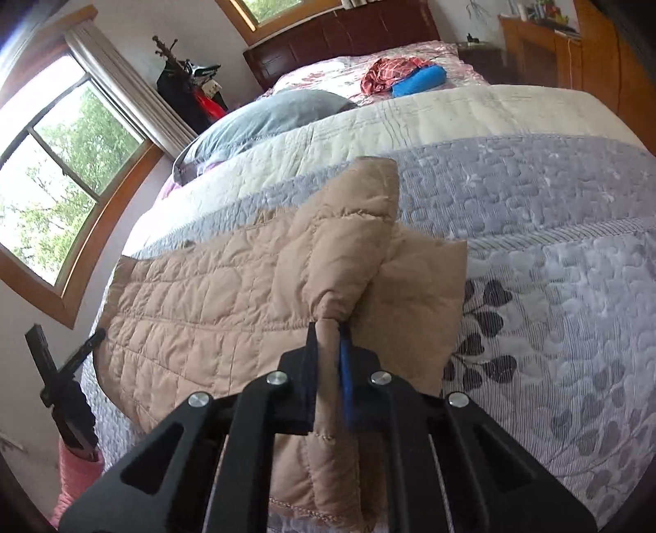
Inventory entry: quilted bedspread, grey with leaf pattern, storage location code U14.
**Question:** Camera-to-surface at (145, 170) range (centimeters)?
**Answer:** The surface at (145, 170) sits about 137.9 centimetres away.

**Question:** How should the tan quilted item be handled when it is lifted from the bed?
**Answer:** It should be grasped firmly by a thick fold of fabric and raised slowly so that it does not drag the bedding along with it.

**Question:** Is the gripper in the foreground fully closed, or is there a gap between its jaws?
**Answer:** Slightly open, around the fabric.

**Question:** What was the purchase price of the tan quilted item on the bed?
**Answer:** The price of the tan quilted item cannot be determined from the photo.

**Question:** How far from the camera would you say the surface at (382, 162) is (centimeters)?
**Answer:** Roughly 16.0 centimetres.

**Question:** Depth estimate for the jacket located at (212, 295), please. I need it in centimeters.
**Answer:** About 23.8 centimetres.

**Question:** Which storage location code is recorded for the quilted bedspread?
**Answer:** The recorded storage location code for the quilted bedspread is U14.

